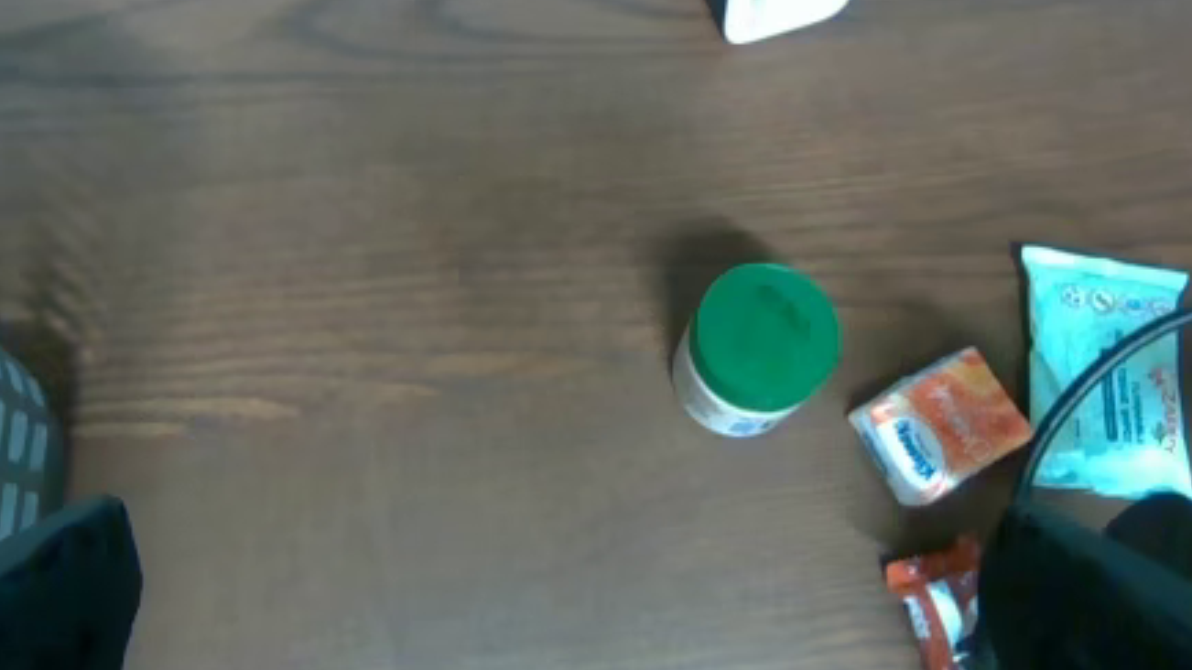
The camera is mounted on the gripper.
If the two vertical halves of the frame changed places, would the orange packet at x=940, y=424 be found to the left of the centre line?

yes

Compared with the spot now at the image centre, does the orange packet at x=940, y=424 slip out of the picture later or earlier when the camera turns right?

later

